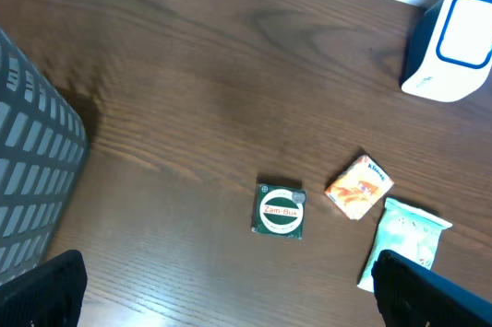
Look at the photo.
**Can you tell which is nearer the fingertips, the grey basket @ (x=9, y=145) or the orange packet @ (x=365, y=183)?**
the grey basket

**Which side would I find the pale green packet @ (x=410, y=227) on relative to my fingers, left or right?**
right

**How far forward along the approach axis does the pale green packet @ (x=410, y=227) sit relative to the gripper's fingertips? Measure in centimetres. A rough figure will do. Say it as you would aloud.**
twenty-four centimetres

